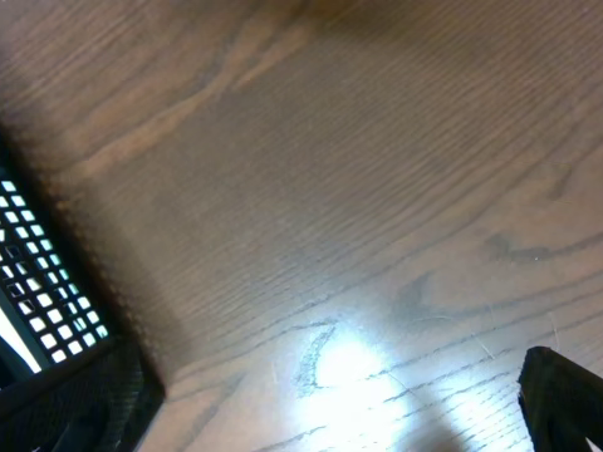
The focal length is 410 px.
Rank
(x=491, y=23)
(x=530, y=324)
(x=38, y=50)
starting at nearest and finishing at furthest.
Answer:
(x=491, y=23) < (x=530, y=324) < (x=38, y=50)

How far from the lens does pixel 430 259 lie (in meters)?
0.284

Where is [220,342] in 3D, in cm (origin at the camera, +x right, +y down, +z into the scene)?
(-6.2, 8.9, 31.7)

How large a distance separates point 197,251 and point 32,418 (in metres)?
0.244

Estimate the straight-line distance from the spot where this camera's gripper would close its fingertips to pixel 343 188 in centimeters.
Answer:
20.3

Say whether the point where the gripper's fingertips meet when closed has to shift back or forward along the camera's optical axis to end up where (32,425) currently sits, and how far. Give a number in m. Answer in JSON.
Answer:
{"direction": "back", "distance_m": 0.026}

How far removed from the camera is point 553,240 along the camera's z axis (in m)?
0.269

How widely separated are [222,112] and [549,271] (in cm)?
25.5

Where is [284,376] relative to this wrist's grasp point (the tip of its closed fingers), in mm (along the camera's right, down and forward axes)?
(-18, 80, 218)

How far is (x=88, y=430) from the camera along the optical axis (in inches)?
3.28

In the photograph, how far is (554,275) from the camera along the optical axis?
0.892 ft

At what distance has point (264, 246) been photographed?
302 mm

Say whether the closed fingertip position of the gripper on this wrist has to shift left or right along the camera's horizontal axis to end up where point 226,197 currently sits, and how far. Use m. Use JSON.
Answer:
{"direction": "left", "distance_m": 0.060}

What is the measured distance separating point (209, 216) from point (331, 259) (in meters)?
0.095

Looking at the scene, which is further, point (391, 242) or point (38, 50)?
point (38, 50)

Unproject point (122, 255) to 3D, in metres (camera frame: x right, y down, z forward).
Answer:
(-0.136, 0.022, 0.320)

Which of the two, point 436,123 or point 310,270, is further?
point 310,270

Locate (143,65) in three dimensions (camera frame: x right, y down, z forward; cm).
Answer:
(-11.2, -11.5, 29.8)

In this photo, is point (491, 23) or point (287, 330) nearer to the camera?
point (491, 23)

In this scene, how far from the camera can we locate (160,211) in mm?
310

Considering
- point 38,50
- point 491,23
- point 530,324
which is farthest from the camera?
point 38,50

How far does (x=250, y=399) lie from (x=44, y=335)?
0.150m

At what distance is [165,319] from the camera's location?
322 mm

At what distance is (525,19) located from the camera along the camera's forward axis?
0.254m

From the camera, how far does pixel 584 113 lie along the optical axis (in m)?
0.255

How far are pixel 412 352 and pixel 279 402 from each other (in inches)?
4.32

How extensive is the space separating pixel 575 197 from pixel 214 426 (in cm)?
31.8
